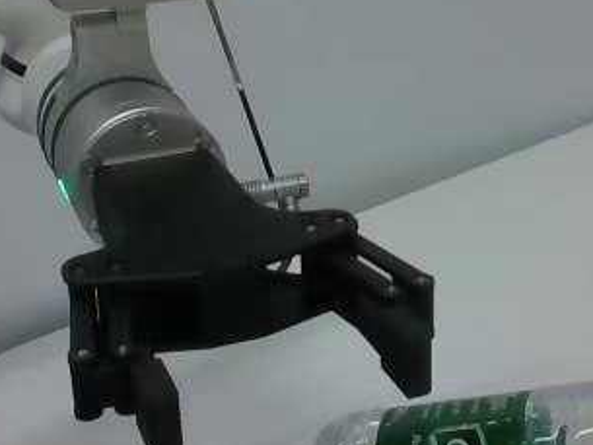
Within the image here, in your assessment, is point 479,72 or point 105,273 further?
point 479,72

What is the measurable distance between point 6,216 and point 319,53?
256 millimetres

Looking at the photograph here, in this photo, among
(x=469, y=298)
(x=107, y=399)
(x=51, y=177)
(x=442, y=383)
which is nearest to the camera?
(x=107, y=399)

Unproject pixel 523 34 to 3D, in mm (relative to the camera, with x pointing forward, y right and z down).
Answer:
(890, 173, -144)

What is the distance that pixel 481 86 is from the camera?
89.8cm

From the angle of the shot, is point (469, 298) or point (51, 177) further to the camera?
point (51, 177)

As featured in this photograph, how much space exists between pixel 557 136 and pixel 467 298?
11.79 inches

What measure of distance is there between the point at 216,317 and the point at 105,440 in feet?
0.95

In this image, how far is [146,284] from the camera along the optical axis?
0.36 metres

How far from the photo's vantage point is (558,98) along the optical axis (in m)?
0.91

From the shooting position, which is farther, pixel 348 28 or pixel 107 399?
pixel 348 28

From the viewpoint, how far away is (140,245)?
0.38 meters

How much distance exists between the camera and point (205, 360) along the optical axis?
2.300 ft

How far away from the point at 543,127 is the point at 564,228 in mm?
214

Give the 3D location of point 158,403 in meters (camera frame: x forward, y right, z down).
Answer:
(0.338, -0.039, 0.051)

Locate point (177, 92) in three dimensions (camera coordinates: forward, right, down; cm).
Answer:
(85.4, -8.7, -9.5)

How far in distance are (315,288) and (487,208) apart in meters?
0.42

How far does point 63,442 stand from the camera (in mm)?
655

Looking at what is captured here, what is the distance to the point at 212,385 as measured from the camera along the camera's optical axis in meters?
0.66

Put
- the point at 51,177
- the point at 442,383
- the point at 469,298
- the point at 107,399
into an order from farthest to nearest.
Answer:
1. the point at 51,177
2. the point at 469,298
3. the point at 442,383
4. the point at 107,399

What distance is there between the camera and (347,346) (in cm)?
65.5

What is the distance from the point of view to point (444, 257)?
736 mm
